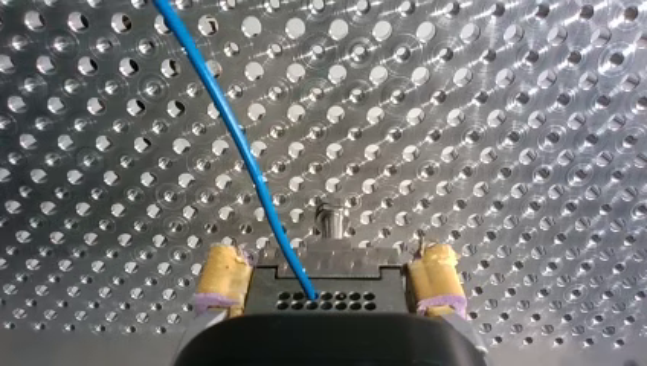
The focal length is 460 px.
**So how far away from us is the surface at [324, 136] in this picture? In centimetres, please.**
It's roughly 23.6 cm from the lens.

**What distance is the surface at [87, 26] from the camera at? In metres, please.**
The depth is 0.213 m.

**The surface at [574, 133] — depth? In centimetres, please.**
The camera is 23.3 cm from the surface at [574, 133].

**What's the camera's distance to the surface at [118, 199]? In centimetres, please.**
The depth is 25.5 cm.

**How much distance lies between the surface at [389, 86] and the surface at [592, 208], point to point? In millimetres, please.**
Roughly 133 mm in a straight line.

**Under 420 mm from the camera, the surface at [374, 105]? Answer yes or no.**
Yes

